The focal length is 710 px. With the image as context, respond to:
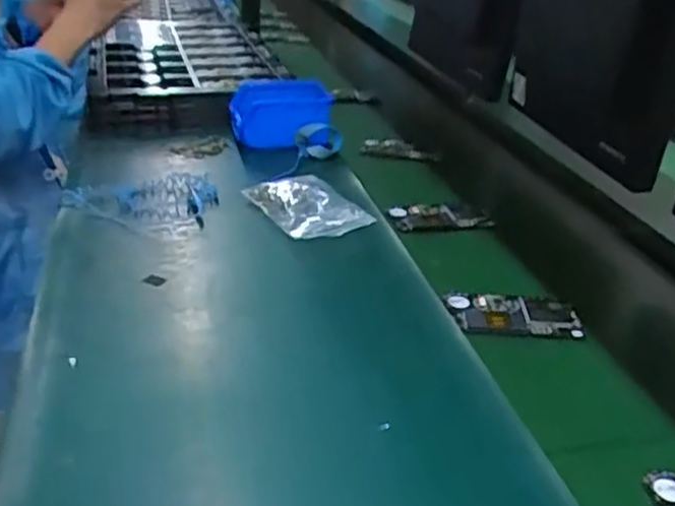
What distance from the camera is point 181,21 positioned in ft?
5.254

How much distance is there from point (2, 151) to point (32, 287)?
0.661ft

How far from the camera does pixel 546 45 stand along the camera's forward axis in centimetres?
109.3

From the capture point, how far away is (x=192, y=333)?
610mm

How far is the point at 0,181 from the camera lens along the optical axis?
103.2cm

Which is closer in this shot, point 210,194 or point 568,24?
point 210,194

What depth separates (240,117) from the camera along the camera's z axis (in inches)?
38.31

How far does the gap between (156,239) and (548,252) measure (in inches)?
17.92

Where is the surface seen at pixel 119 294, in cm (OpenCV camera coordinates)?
(-19.7, 3.7, 64.8)

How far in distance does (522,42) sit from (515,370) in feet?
2.422

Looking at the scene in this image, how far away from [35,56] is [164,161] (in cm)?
22.0

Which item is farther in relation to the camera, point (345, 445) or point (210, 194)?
point (210, 194)

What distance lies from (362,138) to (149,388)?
59.6 cm

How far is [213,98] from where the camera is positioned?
105.0cm

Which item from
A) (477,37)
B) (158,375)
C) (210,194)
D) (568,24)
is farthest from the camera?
(477,37)

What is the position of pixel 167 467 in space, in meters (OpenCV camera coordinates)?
(-0.122, 0.154, 0.514)

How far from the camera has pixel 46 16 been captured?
1.102 meters

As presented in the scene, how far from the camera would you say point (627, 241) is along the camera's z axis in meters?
0.811

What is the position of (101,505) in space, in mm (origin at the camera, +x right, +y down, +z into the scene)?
(-161, 173, 491)

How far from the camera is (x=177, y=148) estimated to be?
948 mm

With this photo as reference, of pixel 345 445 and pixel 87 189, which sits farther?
pixel 87 189

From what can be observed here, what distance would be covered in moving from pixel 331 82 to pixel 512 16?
39.3 centimetres

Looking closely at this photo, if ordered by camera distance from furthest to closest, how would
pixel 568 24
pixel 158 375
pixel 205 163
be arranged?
pixel 568 24 > pixel 205 163 > pixel 158 375
